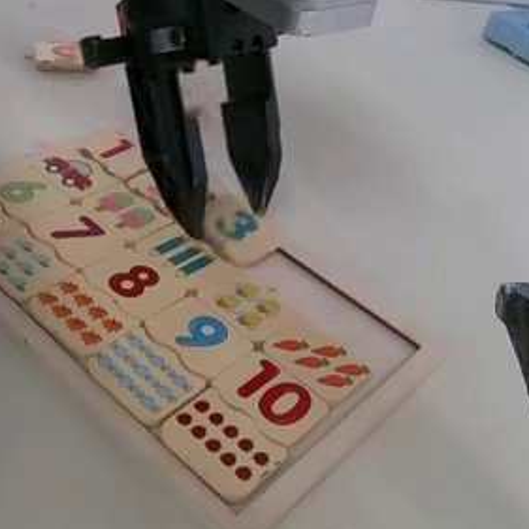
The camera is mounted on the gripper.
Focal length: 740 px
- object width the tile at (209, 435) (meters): 0.04
